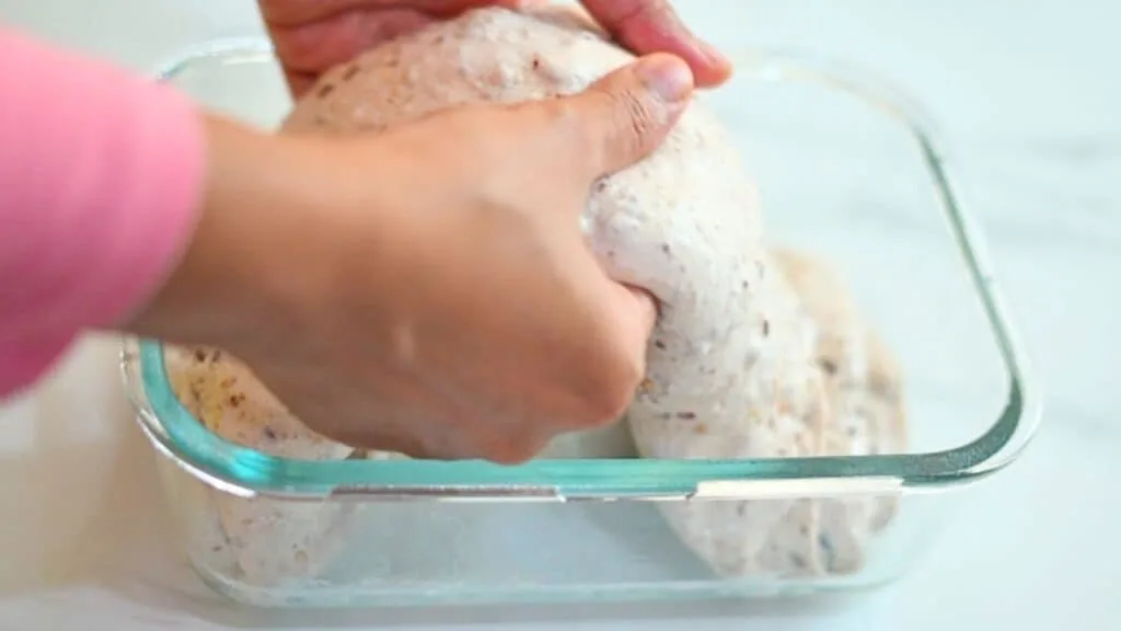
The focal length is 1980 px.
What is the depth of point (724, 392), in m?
0.482
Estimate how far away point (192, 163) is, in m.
0.347
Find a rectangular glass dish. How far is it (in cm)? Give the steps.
Position in the image: (593, 483)
Edge pixels: (183, 537), (996, 301)
Apparent size = √((996 − 183)² + (537 − 301)²) = 847 px
True size ≈ 21.0 cm
Distance from the camera = focal length × true size / apparent size = 1980 × 21.0 / 847 = 49.1 cm
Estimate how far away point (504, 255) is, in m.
0.386
